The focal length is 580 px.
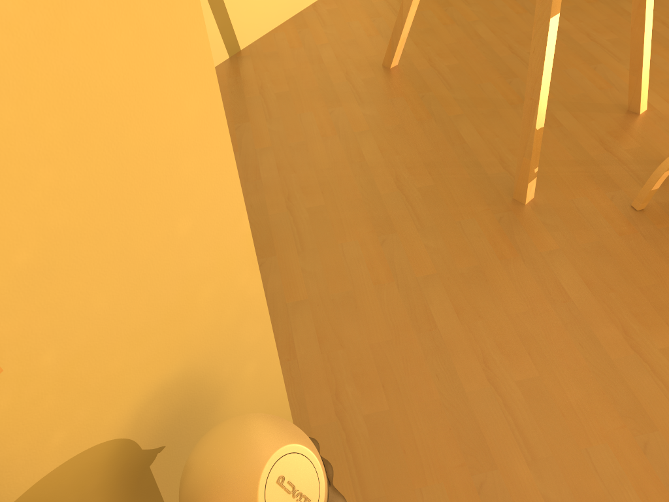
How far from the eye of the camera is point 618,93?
235cm

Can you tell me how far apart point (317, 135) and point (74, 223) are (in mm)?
1690

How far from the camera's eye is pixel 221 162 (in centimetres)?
83

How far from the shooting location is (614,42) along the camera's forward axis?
8.76ft

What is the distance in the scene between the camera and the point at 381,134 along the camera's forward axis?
225 centimetres

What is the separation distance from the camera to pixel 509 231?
1823 millimetres

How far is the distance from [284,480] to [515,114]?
6.24 ft

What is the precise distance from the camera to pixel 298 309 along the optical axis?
5.41 feet

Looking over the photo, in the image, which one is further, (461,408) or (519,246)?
(519,246)

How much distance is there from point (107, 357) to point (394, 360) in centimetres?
88

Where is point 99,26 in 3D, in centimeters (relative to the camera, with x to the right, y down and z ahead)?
(-24, -23, 59)

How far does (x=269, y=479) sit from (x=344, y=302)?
2.97 ft

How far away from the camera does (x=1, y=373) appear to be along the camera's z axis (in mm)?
638

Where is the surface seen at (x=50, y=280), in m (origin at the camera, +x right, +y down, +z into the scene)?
(-0.32, 0.03, 0.65)

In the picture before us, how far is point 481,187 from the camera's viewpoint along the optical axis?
6.52 ft

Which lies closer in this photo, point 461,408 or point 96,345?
point 96,345

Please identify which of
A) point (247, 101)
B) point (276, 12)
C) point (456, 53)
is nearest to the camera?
point (247, 101)

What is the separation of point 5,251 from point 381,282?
1216mm

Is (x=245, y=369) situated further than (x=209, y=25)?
No

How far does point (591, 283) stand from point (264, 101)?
151cm

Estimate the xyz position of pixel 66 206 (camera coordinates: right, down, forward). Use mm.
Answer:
(-293, -48, 634)

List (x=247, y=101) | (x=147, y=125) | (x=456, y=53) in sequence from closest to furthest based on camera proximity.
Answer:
1. (x=147, y=125)
2. (x=247, y=101)
3. (x=456, y=53)

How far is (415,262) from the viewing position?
1753 millimetres
